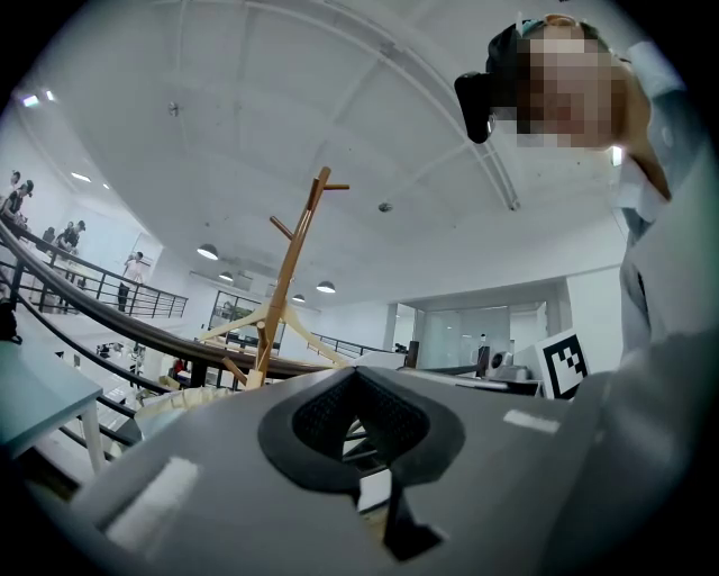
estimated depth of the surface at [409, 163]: 83 inches
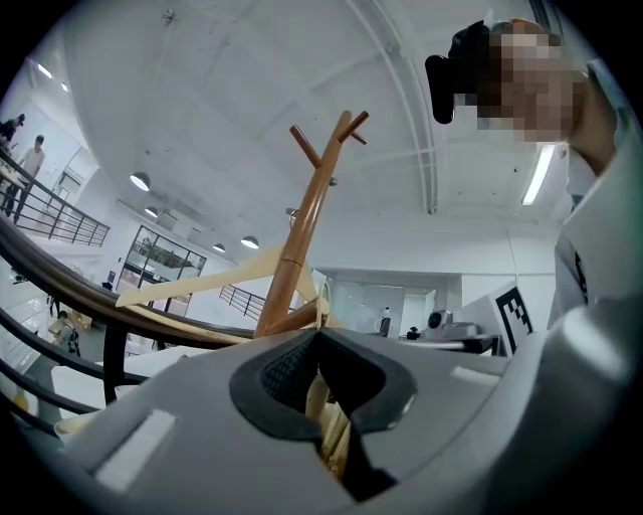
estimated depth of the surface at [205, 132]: 84 inches
